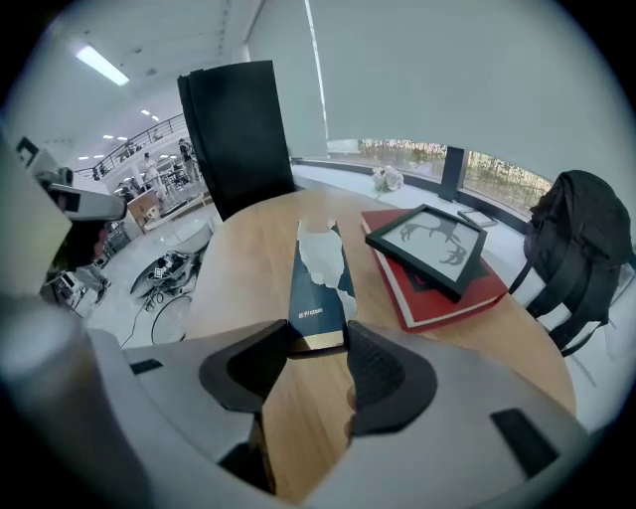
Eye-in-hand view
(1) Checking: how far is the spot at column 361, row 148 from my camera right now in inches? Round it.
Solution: 34 inches
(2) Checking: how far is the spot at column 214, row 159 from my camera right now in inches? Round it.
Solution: 19 inches
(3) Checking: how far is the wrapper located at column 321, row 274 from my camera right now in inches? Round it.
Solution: 4 inches
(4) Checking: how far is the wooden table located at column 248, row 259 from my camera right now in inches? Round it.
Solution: 12 inches
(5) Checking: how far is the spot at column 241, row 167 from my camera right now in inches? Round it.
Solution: 22 inches
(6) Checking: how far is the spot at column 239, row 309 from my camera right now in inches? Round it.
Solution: 8 inches
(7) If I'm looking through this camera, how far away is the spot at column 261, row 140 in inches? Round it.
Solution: 21 inches
